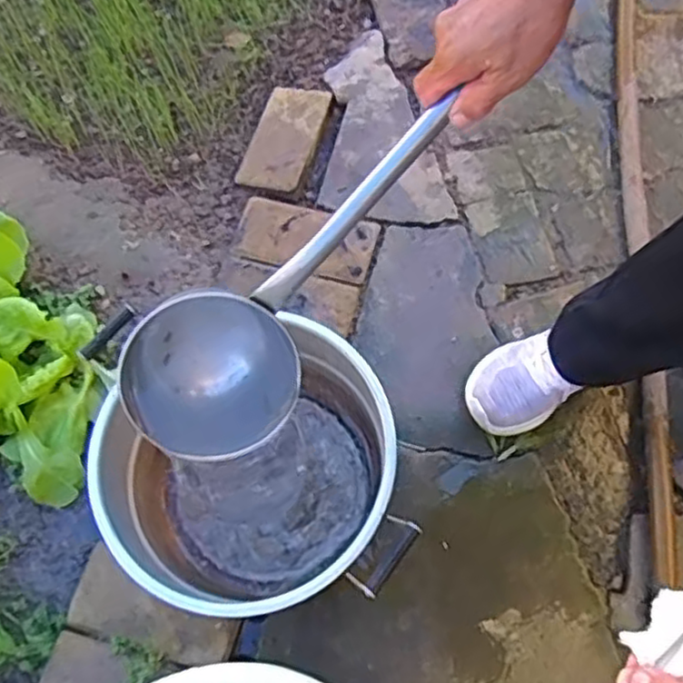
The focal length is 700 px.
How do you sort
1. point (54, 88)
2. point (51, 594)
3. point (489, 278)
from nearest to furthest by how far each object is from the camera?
1. point (51, 594)
2. point (489, 278)
3. point (54, 88)

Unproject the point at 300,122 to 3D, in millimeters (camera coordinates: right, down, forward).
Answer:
(-61, -321, 1031)

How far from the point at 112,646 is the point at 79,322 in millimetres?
382

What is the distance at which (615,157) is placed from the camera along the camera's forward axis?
106.1 cm

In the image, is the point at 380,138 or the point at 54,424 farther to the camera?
the point at 380,138

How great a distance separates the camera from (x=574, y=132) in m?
1.049

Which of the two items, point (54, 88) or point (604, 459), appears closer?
point (604, 459)

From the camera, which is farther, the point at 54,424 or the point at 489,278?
the point at 489,278

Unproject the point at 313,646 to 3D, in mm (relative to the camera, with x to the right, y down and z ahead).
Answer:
(-30, 328, 758)

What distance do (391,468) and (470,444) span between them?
21.9 cm

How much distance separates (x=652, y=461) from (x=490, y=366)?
22.7cm

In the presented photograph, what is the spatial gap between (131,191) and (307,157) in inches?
10.09

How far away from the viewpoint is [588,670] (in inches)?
30.22

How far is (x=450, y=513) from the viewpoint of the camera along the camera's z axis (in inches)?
32.20

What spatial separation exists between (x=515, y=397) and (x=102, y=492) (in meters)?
0.469

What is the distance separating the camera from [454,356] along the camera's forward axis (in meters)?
0.908

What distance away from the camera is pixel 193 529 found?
80.9 cm

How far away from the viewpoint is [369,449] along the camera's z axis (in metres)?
0.832

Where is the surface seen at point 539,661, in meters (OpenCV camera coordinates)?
(0.217, 0.351, 0.771)

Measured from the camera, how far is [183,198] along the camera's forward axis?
1.011 m

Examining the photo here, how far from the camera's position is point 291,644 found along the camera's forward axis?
75.7 cm

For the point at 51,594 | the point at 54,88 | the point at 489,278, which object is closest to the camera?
the point at 51,594

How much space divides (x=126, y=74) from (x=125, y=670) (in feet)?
2.697
